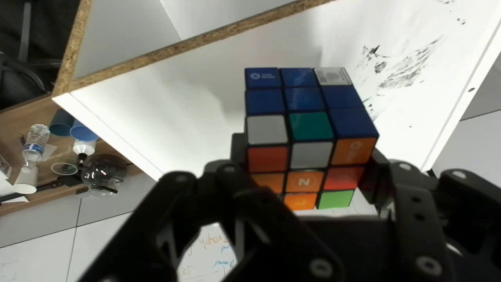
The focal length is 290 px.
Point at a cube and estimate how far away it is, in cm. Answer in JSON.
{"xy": [355, 131], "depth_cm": 13.3}
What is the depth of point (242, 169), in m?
0.122
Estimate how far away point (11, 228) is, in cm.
144.1
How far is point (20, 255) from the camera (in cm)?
135.2
